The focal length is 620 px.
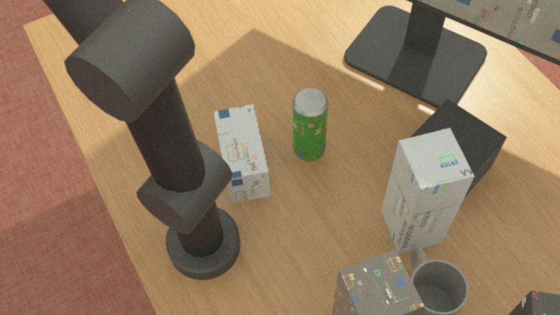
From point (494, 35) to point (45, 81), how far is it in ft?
4.668

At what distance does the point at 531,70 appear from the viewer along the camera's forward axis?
1100mm

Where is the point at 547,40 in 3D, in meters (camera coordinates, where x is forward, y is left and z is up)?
(0.925, -0.400, 0.174)

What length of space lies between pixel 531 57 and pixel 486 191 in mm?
1103

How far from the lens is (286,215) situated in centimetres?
96.3

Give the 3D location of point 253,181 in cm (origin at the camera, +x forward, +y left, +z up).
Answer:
(93.0, 4.0, -3.6)

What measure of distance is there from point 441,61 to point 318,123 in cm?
31.7

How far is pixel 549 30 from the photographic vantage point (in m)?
0.909

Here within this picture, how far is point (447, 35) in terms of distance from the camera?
1.135m

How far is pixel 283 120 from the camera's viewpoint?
41.64 inches

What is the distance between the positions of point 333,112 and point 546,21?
0.357 metres

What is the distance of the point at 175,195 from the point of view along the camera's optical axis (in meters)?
0.725

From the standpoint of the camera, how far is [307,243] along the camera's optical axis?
0.937 meters

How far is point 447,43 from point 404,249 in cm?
42.1

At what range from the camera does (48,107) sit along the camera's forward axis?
1863 mm

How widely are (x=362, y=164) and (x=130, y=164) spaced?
382 mm

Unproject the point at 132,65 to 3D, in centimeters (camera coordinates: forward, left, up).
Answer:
(54.0, 12.9, 8.0)

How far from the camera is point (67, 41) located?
1166mm
